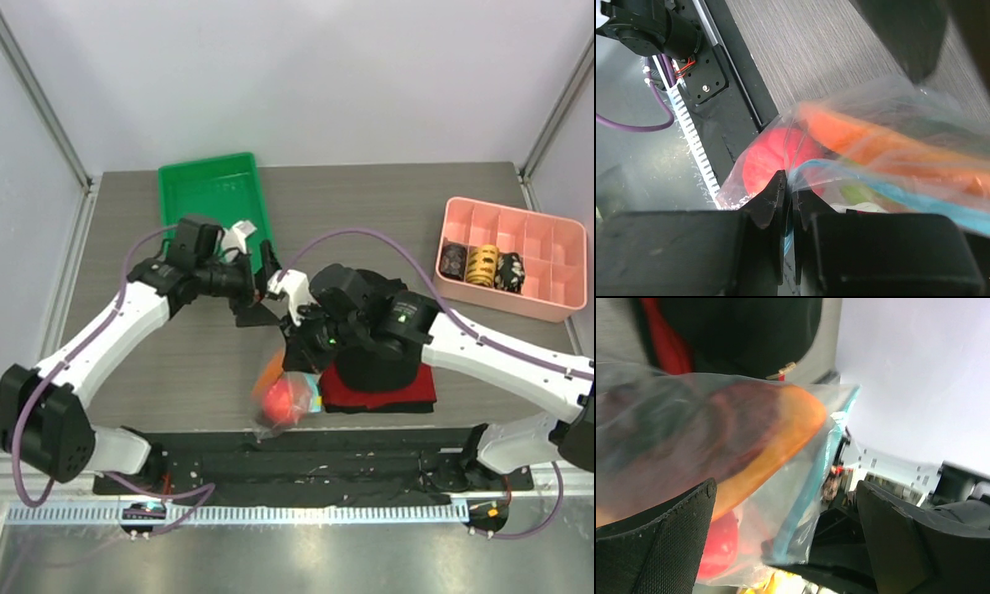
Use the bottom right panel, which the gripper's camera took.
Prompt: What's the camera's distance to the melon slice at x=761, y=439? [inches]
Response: 7.2 inches.

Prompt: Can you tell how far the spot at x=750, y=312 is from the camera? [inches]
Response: 8.1 inches.

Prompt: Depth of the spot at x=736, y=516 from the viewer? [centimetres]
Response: 20.1 centimetres.

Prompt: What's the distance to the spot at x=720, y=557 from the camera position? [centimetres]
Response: 20.6 centimetres.

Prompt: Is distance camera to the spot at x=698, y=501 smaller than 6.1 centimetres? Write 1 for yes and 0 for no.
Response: 0

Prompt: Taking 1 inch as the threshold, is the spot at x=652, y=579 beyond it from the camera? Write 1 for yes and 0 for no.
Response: 1

